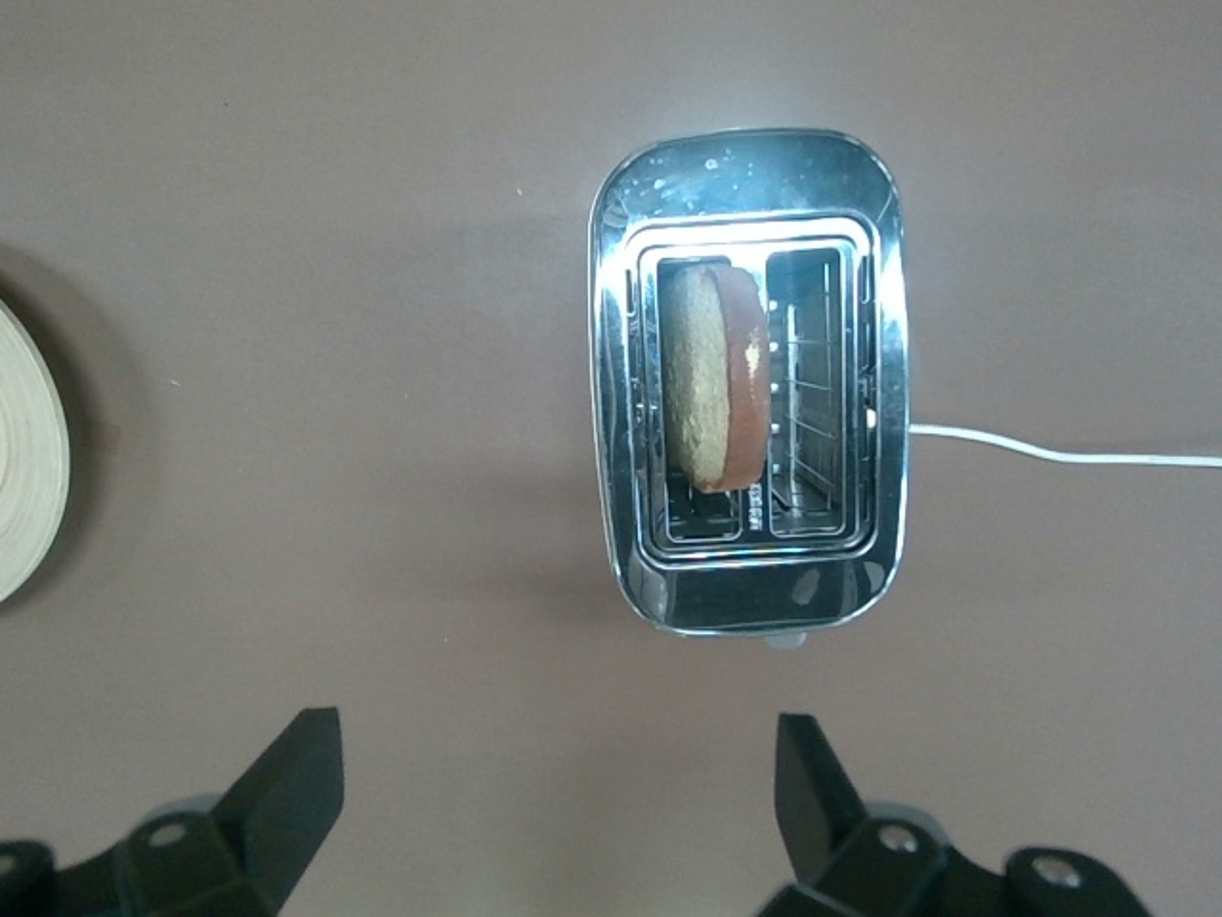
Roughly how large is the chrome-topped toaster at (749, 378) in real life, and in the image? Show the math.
True span: about 24.4 cm
Opposite edges: (741, 132), (759, 633)
Span in pixels = sqrt((759 - 741)^2 + (633 - 132)^2) = 501 px
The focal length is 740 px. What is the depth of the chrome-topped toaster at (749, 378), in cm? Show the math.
Distance from the camera = focal length * true span / span in pixels = 740 * 24.4 / 501 = 36.0 cm
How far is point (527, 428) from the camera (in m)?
0.548
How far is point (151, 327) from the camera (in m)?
0.541
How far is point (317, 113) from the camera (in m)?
0.516
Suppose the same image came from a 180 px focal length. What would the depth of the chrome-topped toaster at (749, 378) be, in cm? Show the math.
Distance from the camera = focal length * true span / span in pixels = 180 * 24.4 / 501 = 8.8 cm
